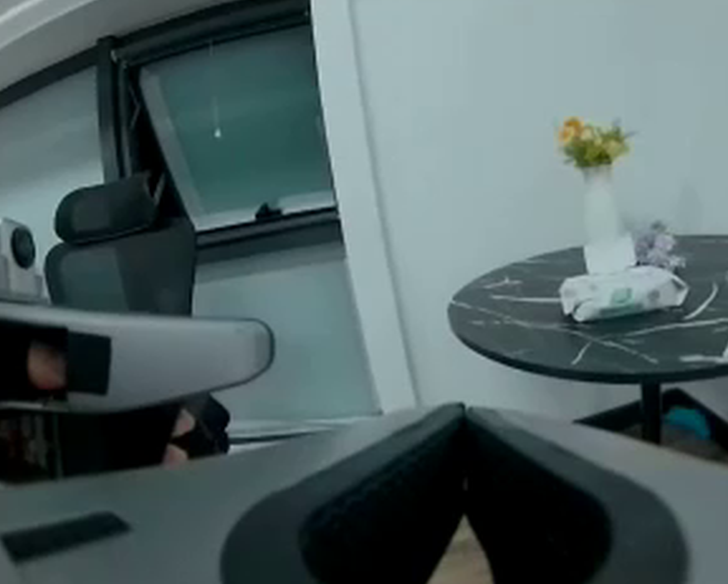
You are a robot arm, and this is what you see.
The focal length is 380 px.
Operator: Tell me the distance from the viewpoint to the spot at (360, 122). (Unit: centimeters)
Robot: Looks like 99.4 cm.
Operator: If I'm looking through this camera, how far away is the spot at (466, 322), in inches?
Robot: It's roughly 26.5 in from the lens.
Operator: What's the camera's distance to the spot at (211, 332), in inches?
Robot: 5.8 in.
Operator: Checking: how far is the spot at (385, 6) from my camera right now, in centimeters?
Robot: I'd say 93.6 cm.
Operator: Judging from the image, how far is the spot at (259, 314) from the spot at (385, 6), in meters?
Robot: About 1.206 m.
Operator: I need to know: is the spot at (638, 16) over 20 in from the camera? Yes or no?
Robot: yes
